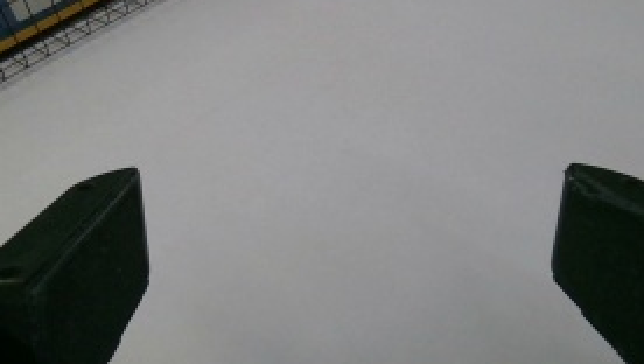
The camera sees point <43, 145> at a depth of 22.7 cm.
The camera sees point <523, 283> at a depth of 17.2 cm.
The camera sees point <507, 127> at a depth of 22.1 cm.
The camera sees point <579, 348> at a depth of 15.8 cm.
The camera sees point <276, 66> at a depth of 25.9 cm.
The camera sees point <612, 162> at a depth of 20.6 cm.
